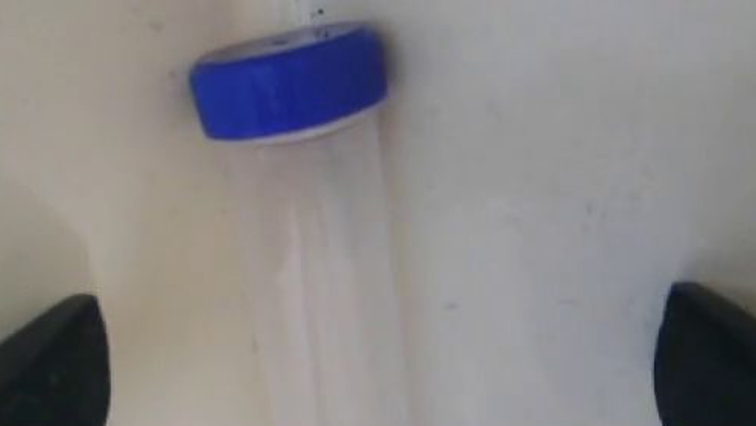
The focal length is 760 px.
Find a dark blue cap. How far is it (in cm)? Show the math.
Location: (297, 81)
Edge pixels: (197, 104), (384, 60)
Size in pixels = √((384 - 197)² + (104 - 60)²) = 192 px
Actual size ≈ 2.9 cm
Distance from the camera = focal length × actual size / size in pixels = 760 × 2.9 / 192 = 11.5 cm
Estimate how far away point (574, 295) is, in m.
0.126
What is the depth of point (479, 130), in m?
0.124
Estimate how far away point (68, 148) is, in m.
0.109
